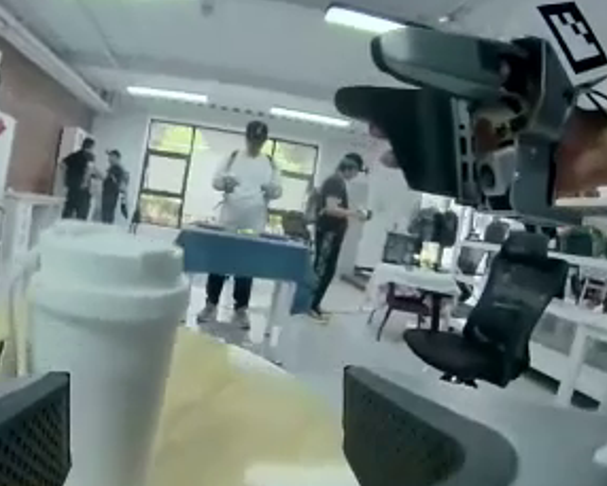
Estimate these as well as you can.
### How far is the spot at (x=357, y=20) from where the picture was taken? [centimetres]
220.1cm

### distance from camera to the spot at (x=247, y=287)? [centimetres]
276.8cm

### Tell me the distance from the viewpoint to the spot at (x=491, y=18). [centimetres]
238.7cm

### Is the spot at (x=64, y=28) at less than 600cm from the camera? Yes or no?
yes

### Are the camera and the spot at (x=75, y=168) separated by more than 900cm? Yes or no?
no

